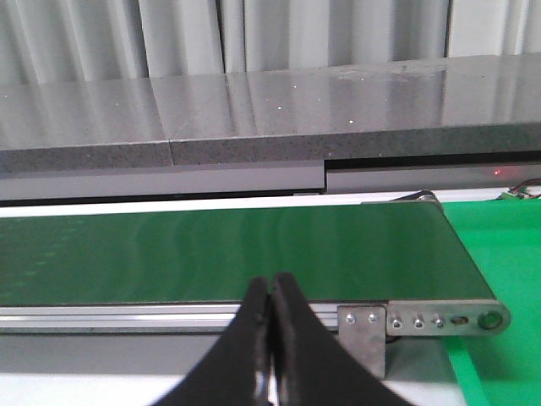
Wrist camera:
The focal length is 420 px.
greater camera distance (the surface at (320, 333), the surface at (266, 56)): The surface at (266, 56).
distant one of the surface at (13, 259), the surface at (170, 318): The surface at (13, 259).
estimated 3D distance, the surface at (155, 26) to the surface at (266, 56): 13 inches.
